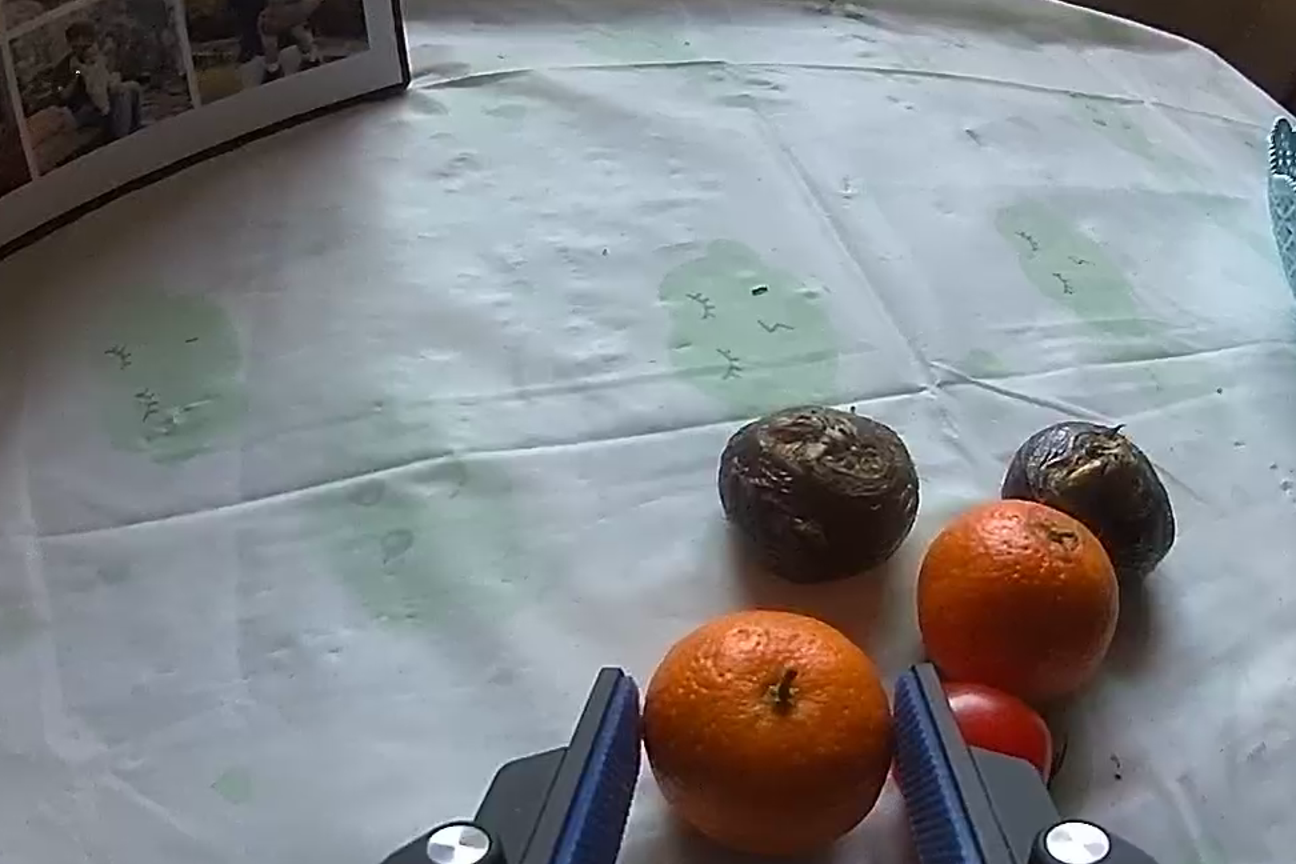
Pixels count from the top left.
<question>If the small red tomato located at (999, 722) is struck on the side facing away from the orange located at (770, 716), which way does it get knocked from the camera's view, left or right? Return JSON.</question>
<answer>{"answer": "left"}</answer>
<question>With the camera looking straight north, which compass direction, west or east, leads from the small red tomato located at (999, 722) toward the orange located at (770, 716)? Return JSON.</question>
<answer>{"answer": "west"}</answer>
